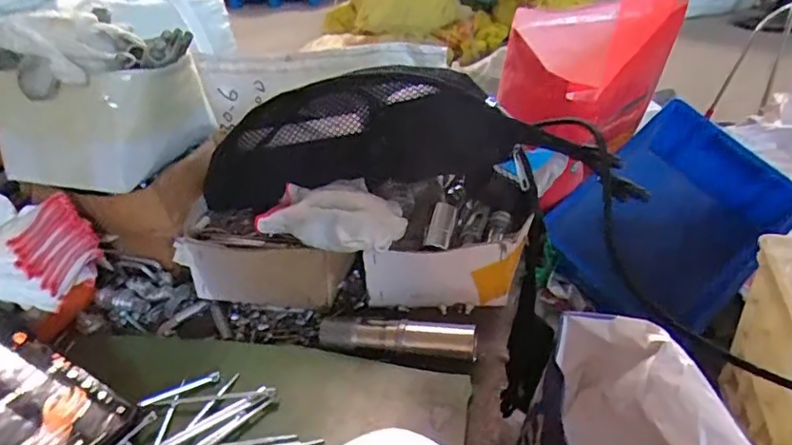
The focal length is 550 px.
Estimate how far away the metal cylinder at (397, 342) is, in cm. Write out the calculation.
Edge pixels: (319, 331), (476, 343)
Physical size ≈ 12.1 cm
Size in the image = √((476 − 319)² + (343 − 331)²) = 157 px
Distance from the camera = focal length × physical size / size in the image = 550 × 12.1 / 157 = 42.4 cm
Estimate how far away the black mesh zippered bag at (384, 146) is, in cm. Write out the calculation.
Edge pixels: (208, 208), (611, 160)
Physical size ≈ 36.5 cm
Size in the image = √((611 − 208)² + (208 − 160)²) = 406 px
Distance from the camera = focal length × physical size / size in the image = 550 × 36.5 / 406 = 49.4 cm
